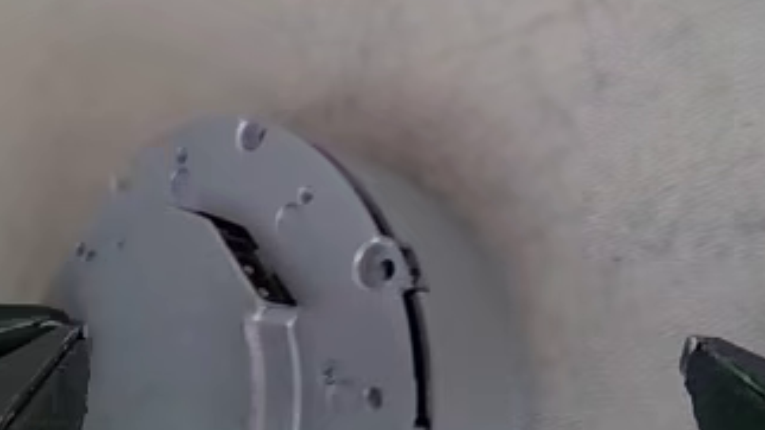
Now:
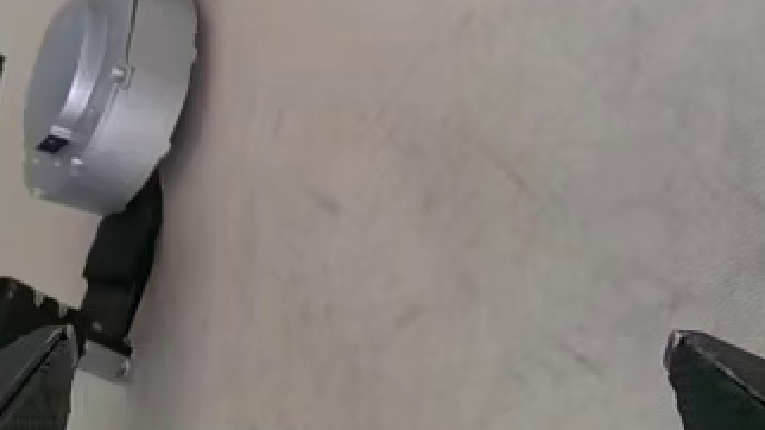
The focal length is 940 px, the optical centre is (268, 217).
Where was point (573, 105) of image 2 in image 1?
hidden
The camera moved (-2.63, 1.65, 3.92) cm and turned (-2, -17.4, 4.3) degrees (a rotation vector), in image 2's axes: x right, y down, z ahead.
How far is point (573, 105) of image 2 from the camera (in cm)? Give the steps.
Match in image 1: hidden, so can't triangulate
Estimated depth ~ 18.7 cm
